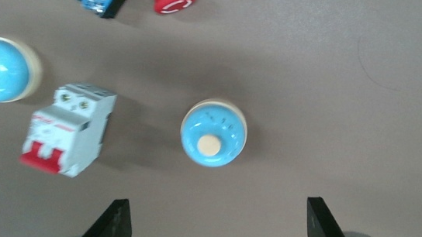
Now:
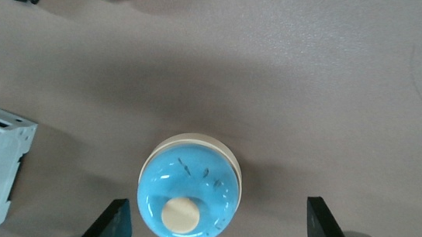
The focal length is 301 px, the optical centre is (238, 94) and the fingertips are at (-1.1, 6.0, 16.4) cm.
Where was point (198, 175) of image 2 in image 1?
[219, 122]
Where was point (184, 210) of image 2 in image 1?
[211, 142]
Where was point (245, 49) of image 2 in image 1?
[247, 42]
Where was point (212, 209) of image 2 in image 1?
[228, 142]
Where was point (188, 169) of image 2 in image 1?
[213, 118]
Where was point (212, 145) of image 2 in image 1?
[227, 105]
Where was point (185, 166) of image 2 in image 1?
[211, 117]
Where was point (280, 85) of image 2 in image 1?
[271, 66]
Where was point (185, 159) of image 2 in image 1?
[211, 113]
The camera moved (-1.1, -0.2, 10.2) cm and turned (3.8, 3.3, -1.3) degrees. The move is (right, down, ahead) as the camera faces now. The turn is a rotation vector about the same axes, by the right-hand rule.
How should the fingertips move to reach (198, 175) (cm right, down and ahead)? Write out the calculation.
Same point in image 1: (219, 122)
Lens distortion: small
Corrected for the turn = (219, 122) rotated by (-3.8, -3.3, 1.3) degrees = (200, 142)
Disparity in y = 142 - 175 = -33 px
Pixels from centre = 142 - 94 = 48 px
Depth = (focal length * move down - pixels from centre * move ahead) / disparity = (301 * (-0.2) - 48 * 10.2) / (-33) = (-60.2 - 489.6) / (-33) = -549.8 / (-33) = 16.7 cm
Right of the camera = (x - centre x) * depth / focal length = (198 - 238) * 16.7 / 301 = -2.2 cm
Down from the camera = (y - centre y) * depth / focal length = (175 - 94) * 16.7 / 301 = 4.5 cm
Offset = (right, down, depth) - fingertips = (-2.2, 4.5, 16.7) - (-1.1, 6.0, 16.4) = (-1.1, -1.5, 0.3) cm
Between the fingers? maybe
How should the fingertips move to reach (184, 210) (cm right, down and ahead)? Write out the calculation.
Same point in image 1: (211, 142)
Lens distortion: small
Corrected for the turn = (211, 142) rotated by (-3.8, -3.3, 1.3) degrees = (192, 162)
Disparity in y = 162 - 210 = -48 px
Pixels from centre = 162 - 94 = 68 px
Depth = (focal length * move down - pixels from centre * move ahead) / disparity = (301 * (-0.2) - 68 * 10.2) / (-48) = (-60.2 - 693.6) / (-48) = -753.8 / (-48) = 15.7 cm
Right of the camera = (x - centre x) * depth / focal length = (184 - 238) * 15.7 / 301 = -2.8 cm
Down from the camera = (y - centre y) * depth / focal length = (210 - 94) * 15.7 / 301 = 6.1 cm
Offset = (right, down, depth) - fingertips = (-2.8, 6.1, 15.7) - (-1.1, 6.0, 16.4) = (-1.7, 0.1, -0.7) cm
Between the fingers? yes
